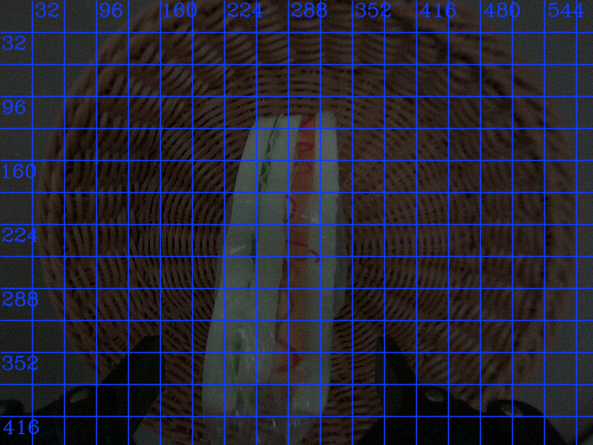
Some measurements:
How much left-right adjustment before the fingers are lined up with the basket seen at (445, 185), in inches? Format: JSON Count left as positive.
{"left_in": -4.1}
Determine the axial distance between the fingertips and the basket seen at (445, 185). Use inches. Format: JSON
{"value_in": 2.8}
